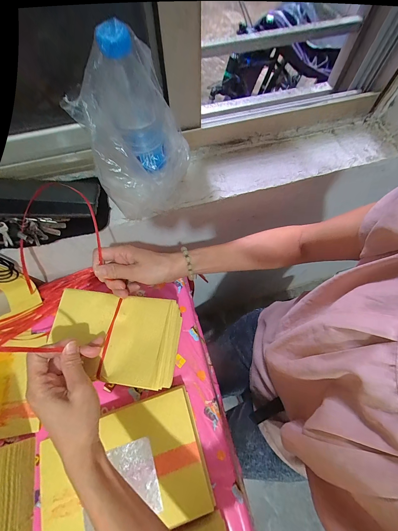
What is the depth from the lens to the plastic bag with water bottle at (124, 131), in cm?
31.3
